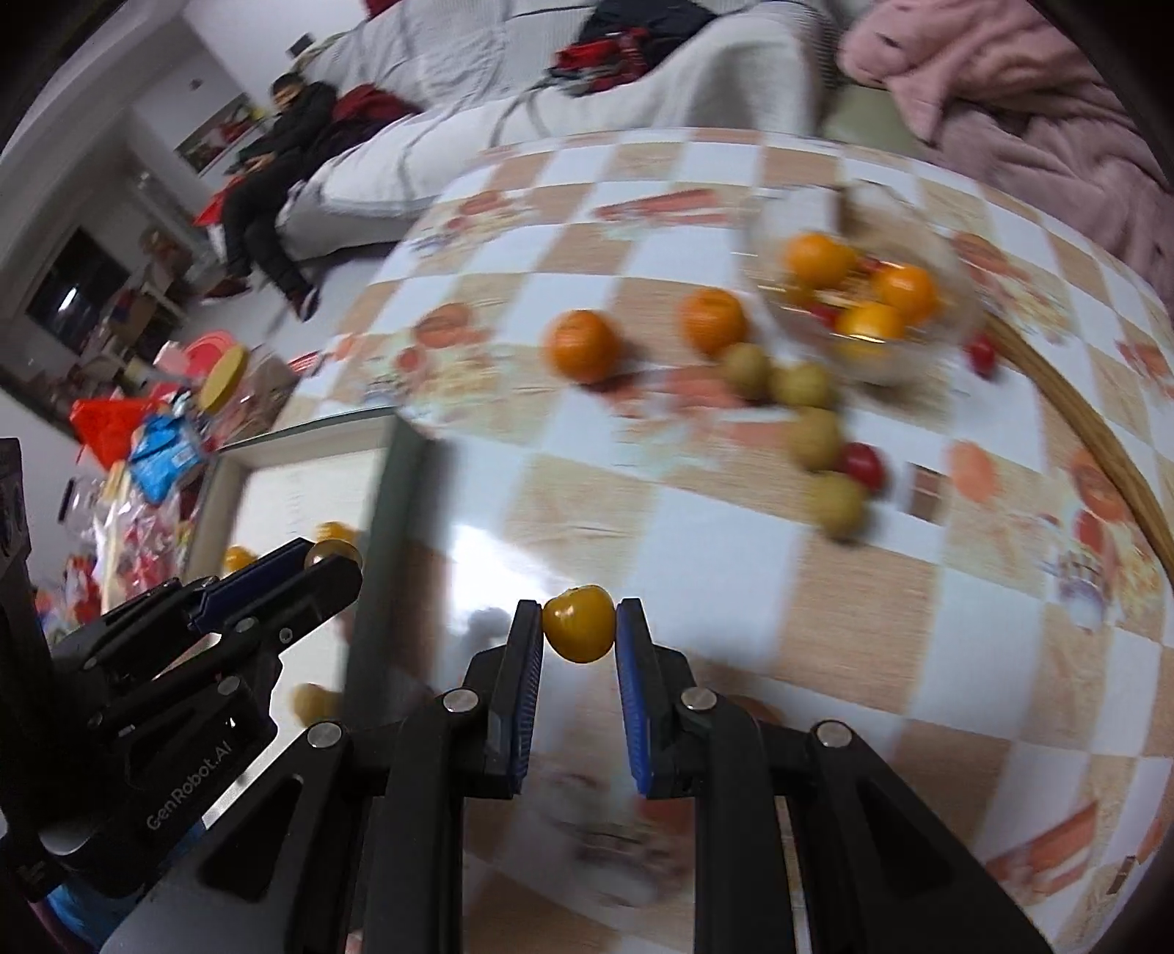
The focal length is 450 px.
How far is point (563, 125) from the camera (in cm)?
63.1
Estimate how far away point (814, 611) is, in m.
0.154
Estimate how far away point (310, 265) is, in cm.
170.5
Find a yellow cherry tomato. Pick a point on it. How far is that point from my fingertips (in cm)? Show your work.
Where the fingertips would meet: pixel (579, 625), depth: about 12.9 cm
Yellow cherry tomato: pixel (580, 617), depth: about 11.0 cm
Forward = object depth - fingertip depth = 11.0 - 12.9 = -1.9 cm
Right of the fingertips: about 0.0 cm
Down from the fingertips: about -0.8 cm
Straight-line distance = sqrt(forward^2 + right^2 + down^2) = sqrt((-1.9)^2 + 0.0^2 + (-0.8)^2) = 2.1 cm
